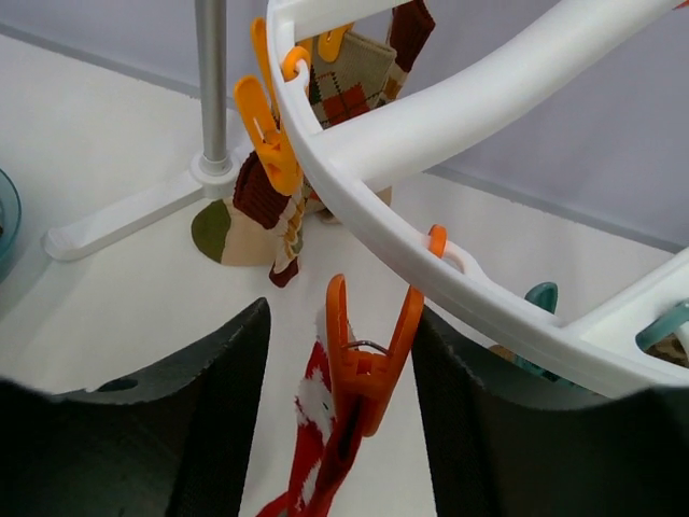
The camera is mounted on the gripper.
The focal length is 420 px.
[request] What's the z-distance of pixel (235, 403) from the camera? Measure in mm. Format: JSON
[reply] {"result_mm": 104}
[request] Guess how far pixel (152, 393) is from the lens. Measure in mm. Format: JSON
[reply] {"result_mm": 68}
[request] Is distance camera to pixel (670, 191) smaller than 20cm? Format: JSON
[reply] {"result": false}
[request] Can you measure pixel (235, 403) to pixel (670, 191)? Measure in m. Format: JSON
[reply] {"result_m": 0.642}
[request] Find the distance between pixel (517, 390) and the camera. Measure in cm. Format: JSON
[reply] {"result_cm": 7.3}
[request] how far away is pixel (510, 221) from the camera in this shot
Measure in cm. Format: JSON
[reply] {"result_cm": 56.1}
